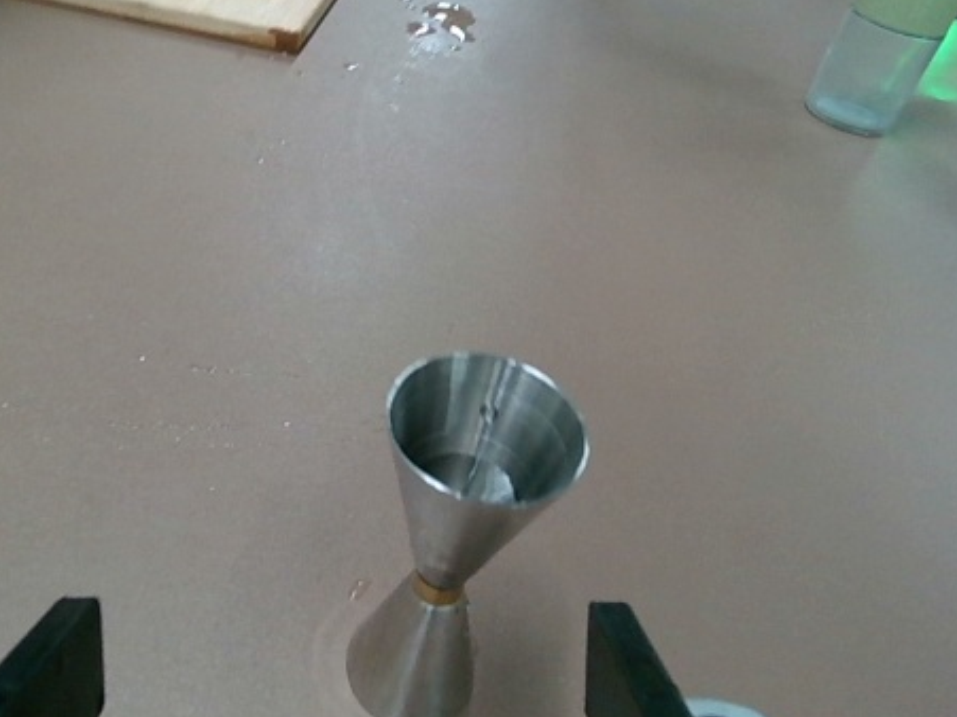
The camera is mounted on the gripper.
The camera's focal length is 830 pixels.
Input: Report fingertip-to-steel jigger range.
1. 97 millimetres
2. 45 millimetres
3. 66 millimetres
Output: 2. 45 millimetres
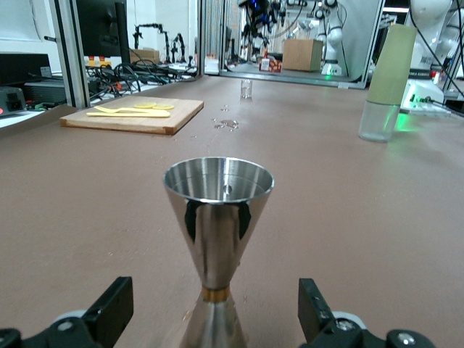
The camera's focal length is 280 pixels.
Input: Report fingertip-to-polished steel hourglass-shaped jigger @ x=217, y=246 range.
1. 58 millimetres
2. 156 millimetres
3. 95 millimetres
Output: 1. 58 millimetres
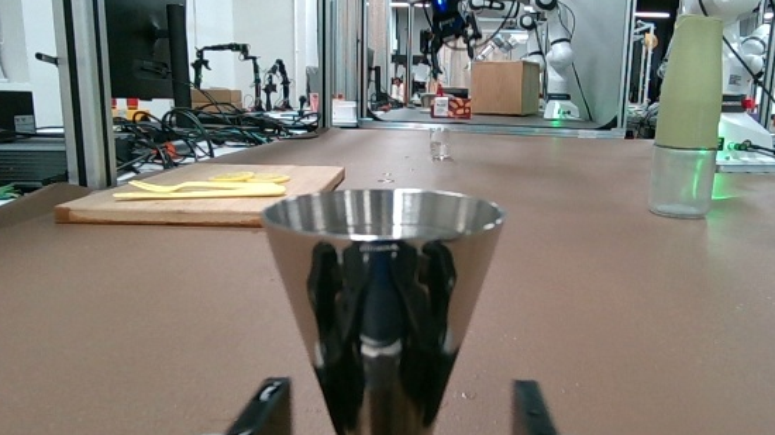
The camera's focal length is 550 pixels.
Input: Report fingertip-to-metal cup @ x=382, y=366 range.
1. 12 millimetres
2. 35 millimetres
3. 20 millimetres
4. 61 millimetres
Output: 4. 61 millimetres
